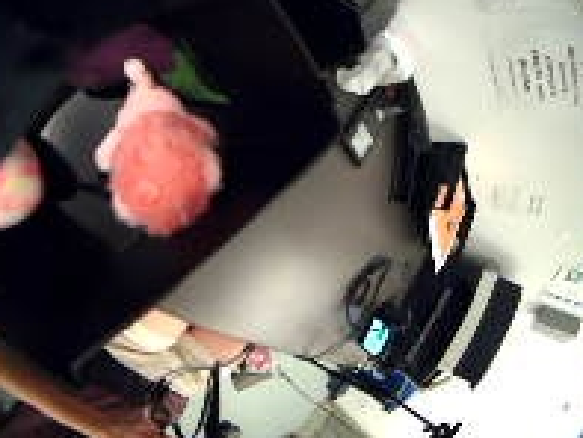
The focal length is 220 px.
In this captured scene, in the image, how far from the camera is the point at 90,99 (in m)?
0.161

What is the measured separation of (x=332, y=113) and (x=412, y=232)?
612 mm

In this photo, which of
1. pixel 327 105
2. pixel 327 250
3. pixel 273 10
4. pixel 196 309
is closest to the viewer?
pixel 273 10

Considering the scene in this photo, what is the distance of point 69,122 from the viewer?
6.10 inches

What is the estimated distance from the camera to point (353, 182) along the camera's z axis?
0.477 metres

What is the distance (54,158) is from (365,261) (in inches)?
24.28

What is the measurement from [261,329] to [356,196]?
0.338 m

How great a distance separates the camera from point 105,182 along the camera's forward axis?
0.645ft

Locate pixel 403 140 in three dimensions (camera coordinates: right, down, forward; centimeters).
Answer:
(31.3, -20.3, 56.3)

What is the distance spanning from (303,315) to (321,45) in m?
0.474

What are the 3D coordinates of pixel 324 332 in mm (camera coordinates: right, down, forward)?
(85, 276, 519)

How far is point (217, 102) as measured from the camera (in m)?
0.259

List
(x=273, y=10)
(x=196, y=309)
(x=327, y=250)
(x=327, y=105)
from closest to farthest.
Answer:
(x=273, y=10)
(x=327, y=105)
(x=196, y=309)
(x=327, y=250)

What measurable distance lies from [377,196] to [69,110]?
594mm

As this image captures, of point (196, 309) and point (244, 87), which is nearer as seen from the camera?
point (244, 87)

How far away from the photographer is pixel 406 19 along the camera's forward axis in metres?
0.338

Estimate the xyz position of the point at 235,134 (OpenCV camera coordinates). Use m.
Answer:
(-0.071, -0.110, 0.270)

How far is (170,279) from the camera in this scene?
0.364ft

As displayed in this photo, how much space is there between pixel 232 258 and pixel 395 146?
0.484m

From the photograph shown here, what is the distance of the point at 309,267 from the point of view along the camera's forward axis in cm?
45.0

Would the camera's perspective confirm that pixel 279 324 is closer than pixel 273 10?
No

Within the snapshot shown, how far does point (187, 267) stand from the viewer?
11.5 centimetres

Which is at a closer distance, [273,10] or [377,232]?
[273,10]
